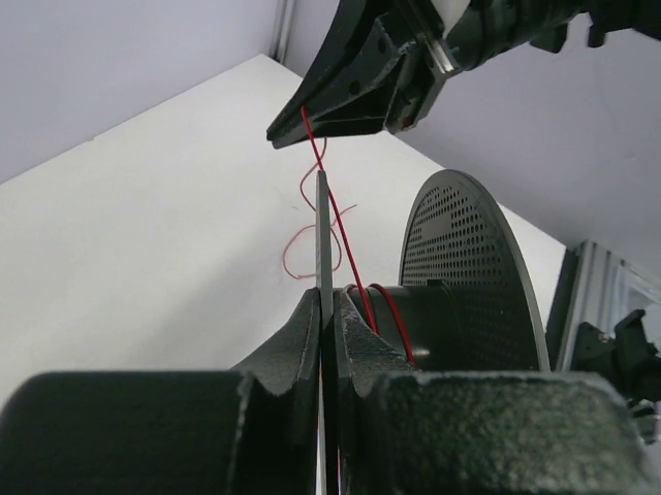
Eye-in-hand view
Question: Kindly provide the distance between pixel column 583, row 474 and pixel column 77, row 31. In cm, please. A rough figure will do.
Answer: 61

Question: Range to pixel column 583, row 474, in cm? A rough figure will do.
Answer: 3

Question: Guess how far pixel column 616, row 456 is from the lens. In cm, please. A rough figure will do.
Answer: 3

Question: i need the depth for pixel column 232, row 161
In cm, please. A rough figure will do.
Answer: 63

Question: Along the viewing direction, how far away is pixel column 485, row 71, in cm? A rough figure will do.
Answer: 68

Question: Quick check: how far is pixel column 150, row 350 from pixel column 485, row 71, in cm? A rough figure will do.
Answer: 66

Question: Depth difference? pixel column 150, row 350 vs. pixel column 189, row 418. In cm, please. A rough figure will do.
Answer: 40

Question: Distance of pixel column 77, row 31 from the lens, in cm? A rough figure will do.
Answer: 47

